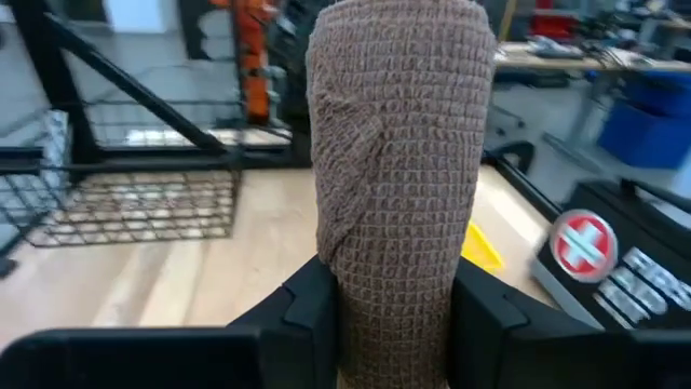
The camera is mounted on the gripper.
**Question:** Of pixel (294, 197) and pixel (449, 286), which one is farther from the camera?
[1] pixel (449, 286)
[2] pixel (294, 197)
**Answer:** 2

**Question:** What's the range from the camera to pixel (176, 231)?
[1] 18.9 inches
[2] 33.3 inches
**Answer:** 1

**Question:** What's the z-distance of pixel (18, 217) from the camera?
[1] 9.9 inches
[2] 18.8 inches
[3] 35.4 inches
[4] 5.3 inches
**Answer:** 2

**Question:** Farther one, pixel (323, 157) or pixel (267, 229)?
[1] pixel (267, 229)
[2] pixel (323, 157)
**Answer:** 1

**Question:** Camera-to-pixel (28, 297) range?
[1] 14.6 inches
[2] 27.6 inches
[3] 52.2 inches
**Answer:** 1

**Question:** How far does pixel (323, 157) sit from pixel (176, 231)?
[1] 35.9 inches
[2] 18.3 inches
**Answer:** 2

